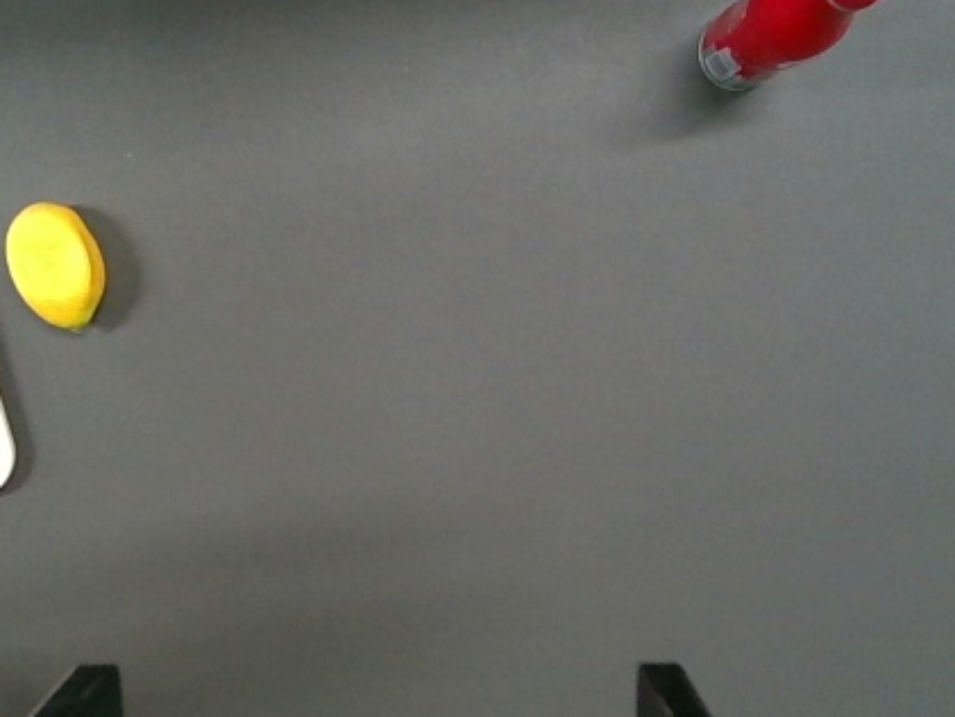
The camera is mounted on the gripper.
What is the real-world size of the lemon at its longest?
About 0.083m.
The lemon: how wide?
About 0.059m.
